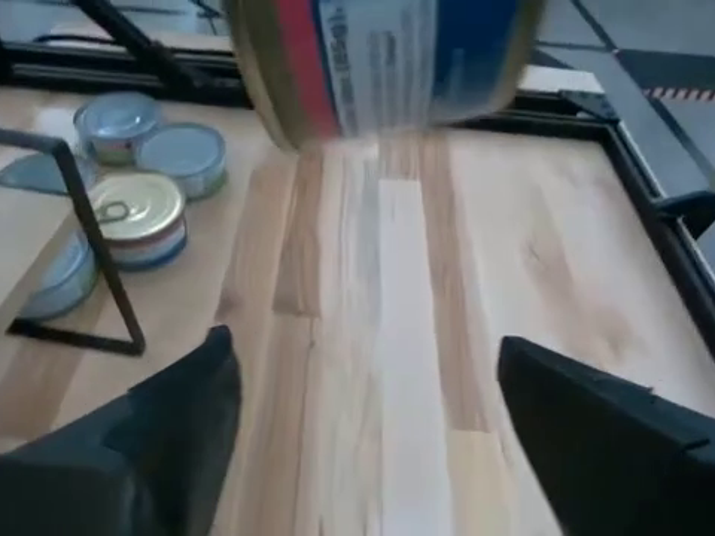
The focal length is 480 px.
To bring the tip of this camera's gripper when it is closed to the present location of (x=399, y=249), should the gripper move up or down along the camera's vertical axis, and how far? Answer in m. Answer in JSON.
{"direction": "up", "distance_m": 0.036}

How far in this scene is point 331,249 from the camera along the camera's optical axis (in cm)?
43.4

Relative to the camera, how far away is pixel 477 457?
32.5 centimetres

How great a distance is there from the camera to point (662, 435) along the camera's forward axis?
0.209 feet

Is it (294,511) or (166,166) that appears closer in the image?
(294,511)

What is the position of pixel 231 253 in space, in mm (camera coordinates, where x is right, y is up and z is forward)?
(-110, 12, 417)

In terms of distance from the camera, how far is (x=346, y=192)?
1.596 feet

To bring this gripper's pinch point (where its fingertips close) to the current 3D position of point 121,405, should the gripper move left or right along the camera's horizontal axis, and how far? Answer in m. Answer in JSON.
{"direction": "left", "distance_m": 0.040}

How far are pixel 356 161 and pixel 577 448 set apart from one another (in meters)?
0.465

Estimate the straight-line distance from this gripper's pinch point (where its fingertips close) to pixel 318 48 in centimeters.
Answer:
7.4

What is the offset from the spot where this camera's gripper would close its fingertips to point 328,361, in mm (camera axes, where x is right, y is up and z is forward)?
(-27, -50, 250)

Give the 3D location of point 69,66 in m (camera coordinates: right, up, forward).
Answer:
(-0.350, 0.245, 0.563)

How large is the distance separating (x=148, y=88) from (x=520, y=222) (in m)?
0.441

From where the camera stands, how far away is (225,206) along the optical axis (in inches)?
17.92

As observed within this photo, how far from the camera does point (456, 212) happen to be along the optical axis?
1.594 ft

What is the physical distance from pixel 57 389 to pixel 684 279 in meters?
0.520

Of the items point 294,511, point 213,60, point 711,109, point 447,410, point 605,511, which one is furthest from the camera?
point 711,109

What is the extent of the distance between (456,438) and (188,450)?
0.286 metres

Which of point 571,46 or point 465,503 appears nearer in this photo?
point 465,503

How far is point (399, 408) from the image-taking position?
34.1 cm

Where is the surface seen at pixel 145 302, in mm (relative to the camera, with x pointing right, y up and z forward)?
(-169, -28, 374)

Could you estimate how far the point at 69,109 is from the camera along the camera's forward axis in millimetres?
529

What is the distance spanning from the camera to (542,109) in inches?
24.11

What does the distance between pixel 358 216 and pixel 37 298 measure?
27.5 cm

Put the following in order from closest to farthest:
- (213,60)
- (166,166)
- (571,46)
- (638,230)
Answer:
1. (166,166)
2. (638,230)
3. (213,60)
4. (571,46)

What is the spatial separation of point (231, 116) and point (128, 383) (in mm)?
339

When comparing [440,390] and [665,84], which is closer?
[440,390]
